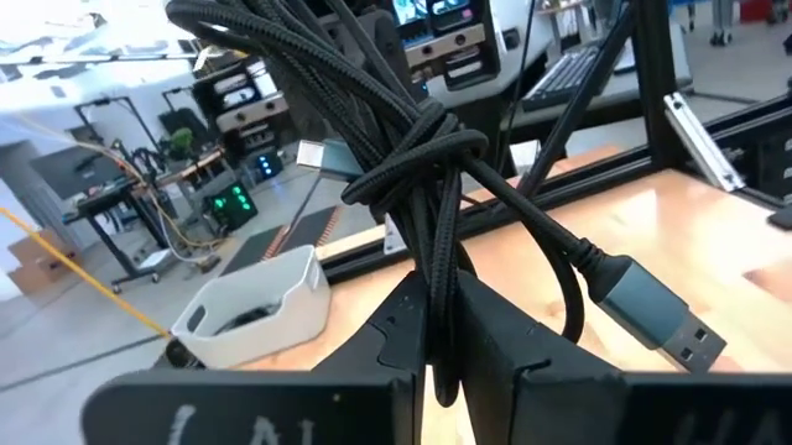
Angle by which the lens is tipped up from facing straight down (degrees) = 67
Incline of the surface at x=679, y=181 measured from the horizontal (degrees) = 0
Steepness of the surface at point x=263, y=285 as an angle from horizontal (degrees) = 85
